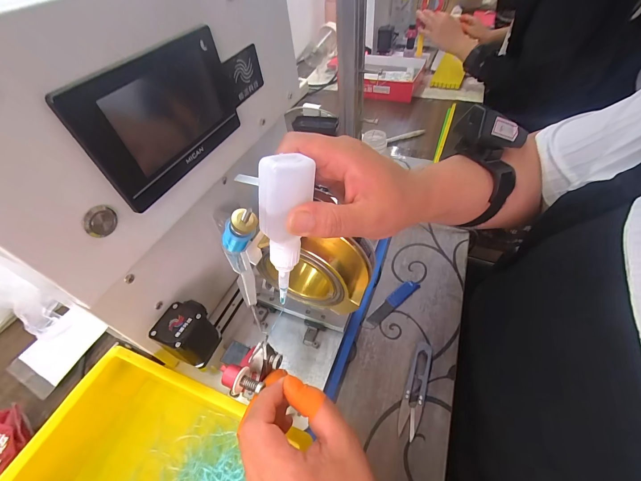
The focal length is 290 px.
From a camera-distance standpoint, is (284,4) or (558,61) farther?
(558,61)

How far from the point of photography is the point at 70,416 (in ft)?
0.929

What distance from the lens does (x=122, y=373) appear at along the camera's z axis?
1.018 ft

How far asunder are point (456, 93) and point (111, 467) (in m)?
0.915

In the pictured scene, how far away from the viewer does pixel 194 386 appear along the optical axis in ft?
0.928

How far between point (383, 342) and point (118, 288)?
0.296m

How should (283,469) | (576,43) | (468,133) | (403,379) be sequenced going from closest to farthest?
(283,469) → (468,133) → (403,379) → (576,43)

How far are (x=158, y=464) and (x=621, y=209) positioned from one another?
482 mm

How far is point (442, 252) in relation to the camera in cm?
44.5

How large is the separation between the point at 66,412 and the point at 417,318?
39.6cm

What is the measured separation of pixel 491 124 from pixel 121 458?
49.4 centimetres

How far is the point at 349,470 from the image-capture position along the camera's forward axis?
0.619ft

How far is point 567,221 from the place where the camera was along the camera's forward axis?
272 millimetres

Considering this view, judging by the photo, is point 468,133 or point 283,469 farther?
point 468,133

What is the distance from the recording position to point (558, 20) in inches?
22.73

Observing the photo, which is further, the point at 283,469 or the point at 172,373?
the point at 172,373

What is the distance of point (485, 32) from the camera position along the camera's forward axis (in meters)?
0.843

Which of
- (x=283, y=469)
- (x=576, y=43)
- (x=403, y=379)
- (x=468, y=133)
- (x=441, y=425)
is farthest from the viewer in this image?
(x=576, y=43)

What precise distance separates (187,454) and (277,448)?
0.625ft

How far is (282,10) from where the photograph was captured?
1.060 feet

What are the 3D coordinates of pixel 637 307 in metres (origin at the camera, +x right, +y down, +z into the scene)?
(0.197, 0.041, 0.179)

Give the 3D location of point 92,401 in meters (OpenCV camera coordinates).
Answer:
(-0.233, 0.165, 0.295)

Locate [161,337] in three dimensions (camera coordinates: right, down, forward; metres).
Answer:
(-0.153, 0.093, 0.279)
